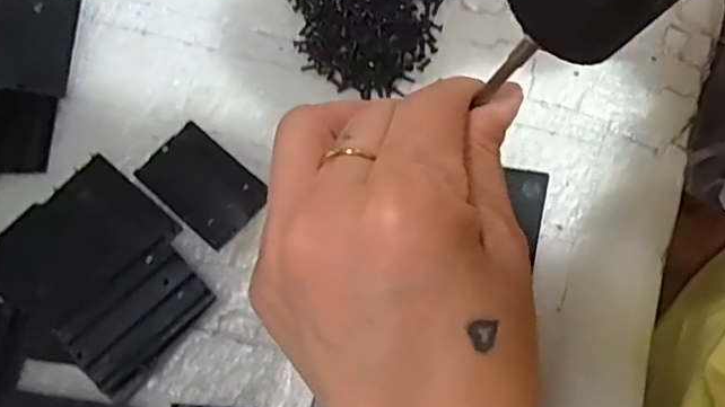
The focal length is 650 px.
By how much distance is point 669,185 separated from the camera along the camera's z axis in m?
0.28

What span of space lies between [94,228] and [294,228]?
170 mm

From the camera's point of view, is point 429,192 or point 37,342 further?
point 37,342

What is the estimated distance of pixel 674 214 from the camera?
10.90 inches

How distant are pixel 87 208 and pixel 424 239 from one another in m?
0.20

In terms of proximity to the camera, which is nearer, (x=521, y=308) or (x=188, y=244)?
(x=521, y=308)

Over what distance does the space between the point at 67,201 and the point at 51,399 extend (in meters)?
0.09

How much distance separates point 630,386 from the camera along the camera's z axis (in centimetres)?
25.3

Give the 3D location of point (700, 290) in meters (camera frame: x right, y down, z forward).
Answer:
(0.188, 0.048, 0.347)

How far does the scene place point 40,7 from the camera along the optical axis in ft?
1.05

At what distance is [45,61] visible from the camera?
1.023 ft

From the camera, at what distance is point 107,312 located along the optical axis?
26.2 centimetres

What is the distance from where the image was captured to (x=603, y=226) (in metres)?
0.27

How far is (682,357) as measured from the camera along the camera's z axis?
1.036 ft

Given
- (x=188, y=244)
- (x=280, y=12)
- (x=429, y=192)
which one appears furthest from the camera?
(x=280, y=12)

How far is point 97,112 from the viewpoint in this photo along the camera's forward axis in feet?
1.02

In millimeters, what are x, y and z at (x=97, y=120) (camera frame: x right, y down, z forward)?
(-122, -38, 308)

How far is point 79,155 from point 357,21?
14.1 centimetres

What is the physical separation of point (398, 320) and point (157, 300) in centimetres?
14.9

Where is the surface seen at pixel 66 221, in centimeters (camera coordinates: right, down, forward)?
(-12.9, 0.8, 29.2)

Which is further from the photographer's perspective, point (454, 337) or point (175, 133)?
point (175, 133)

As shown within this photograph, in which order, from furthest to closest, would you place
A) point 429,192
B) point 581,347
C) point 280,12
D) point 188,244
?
point 280,12
point 188,244
point 581,347
point 429,192

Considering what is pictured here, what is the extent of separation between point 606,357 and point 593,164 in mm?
85
